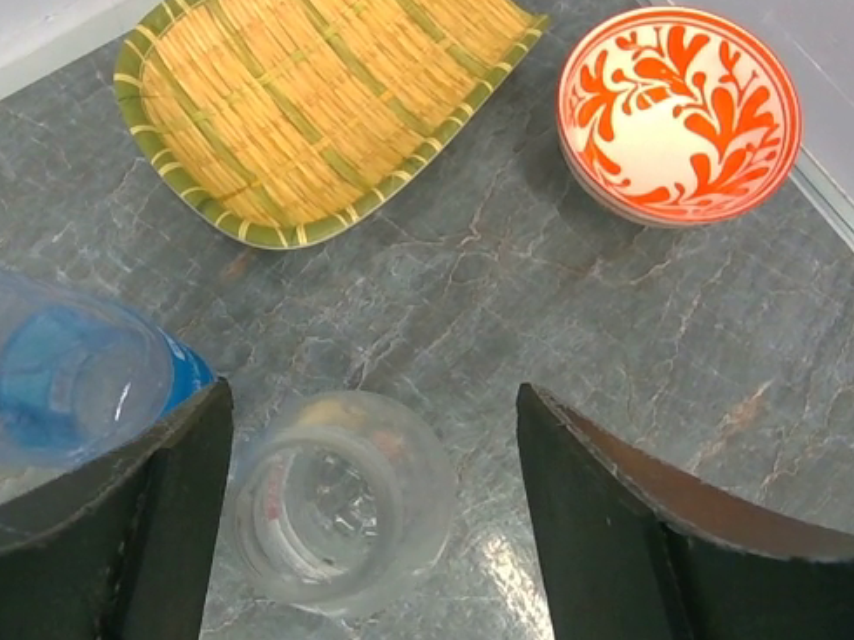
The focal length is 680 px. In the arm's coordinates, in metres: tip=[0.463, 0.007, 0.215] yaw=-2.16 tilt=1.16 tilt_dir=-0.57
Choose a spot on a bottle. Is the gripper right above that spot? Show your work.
Bottle: at (16, 370)
Where the gripper would land: (394, 465)
Error right in the picture ≈ -0.095 m
Error up in the picture ≈ 0.013 m
Picture right, in the arm's axes = (cos(yaw), sin(yaw)) = (cos(-2.16), sin(-2.16)) = (-0.556, -0.831)
Picture up, in the arm's axes = (-sin(yaw), cos(yaw)) = (0.831, -0.556)
Move = error right × picture right + error up × picture up = -0.095 × (-0.556, -0.831) + 0.013 × (0.831, -0.556) = (0.064, 0.072) m
New position = tip + move = (0.463, 0.007) + (0.064, 0.072) = (0.527, 0.079) m
Length of the move = √(0.064² + 0.072²) = 0.096 m
Lined up (within 0.02 m)? 0.096 ≥ 0.02, so no
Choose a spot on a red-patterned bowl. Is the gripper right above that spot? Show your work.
Red-patterned bowl: at (678, 112)
Where the gripper would land: (394, 465)
Error right in the picture ≈ 0.155 m
Error up in the picture ≈ 0.182 m
Picture right, in the arm's axes = (cos(yaw), sin(yaw)) = (cos(-2.16), sin(-2.16)) = (-0.556, -0.831)
Picture up, in the arm's axes = (-sin(yaw), cos(yaw)) = (0.831, -0.556)
Move = error right × picture right + error up × picture up = 0.155 × (-0.556, -0.831) + 0.182 × (0.831, -0.556) = (0.065, -0.230) m
New position = tip + move = (0.463, 0.007) + (0.065, -0.230) = (0.528, -0.223) m
Length of the move = √(0.065² + (-0.230)²) = 0.239 m
Lined up (within 0.02 m)? 0.239 ≥ 0.02, so no
